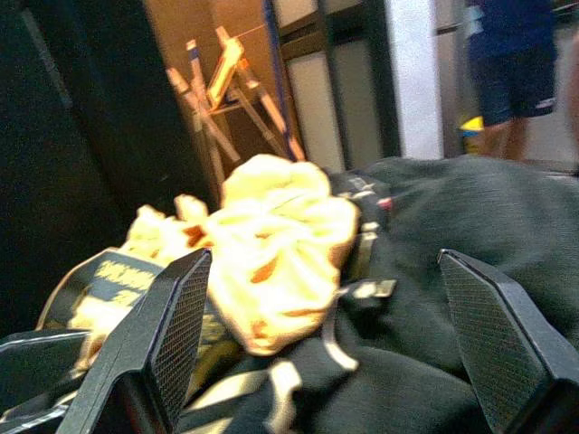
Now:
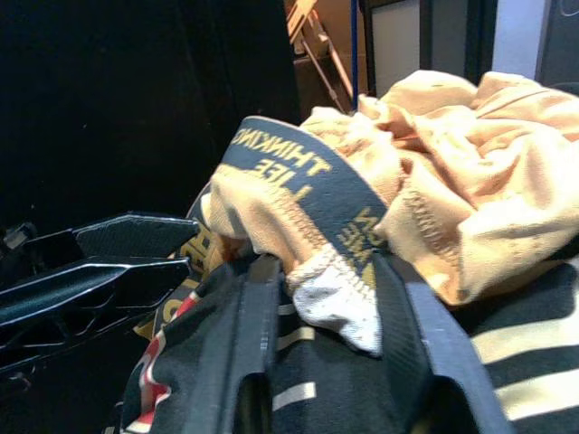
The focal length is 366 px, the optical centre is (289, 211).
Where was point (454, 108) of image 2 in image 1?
[248, 206]
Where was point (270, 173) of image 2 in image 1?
moved
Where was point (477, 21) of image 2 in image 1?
[378, 69]
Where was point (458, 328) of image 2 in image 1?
on the gripper
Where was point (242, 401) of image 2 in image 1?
on the gripper
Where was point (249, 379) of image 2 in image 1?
on the gripper
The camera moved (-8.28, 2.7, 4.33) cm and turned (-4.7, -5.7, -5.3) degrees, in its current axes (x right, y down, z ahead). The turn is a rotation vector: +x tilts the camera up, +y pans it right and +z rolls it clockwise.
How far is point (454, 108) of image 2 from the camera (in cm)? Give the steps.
Same point in image 1: (248, 206)
Lens distortion: small
With the camera's turn undone = (248, 206) rotated by (4.7, 5.7, 5.3) degrees = (286, 174)
Parallax in x = 286 − 454 = -168 px
Pixels from centre = 286 − 289 = -3 px
Depth = (focal length × move right − pixels from centre × move ahead) ÷ parallax = (366 × (-8.28) − (-3) × 4.33) ÷ (-168) = (-3030.48 − (-12.99)) ÷ (-168) = -3017.49 ÷ (-168) = 18.0 cm
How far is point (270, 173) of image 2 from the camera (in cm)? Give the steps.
Same point in image 1: it moved, so can't triangulate
Depth ≈ 11.2 cm
